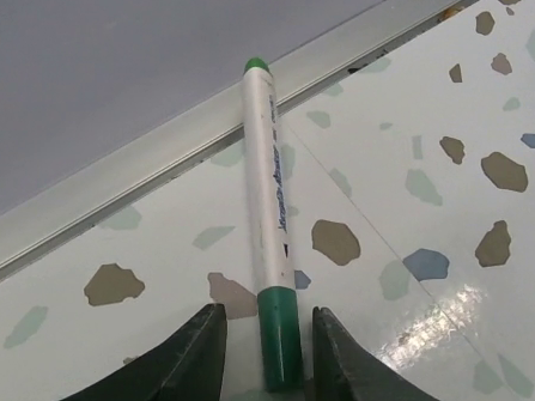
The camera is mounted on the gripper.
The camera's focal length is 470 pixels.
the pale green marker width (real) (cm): 1.2
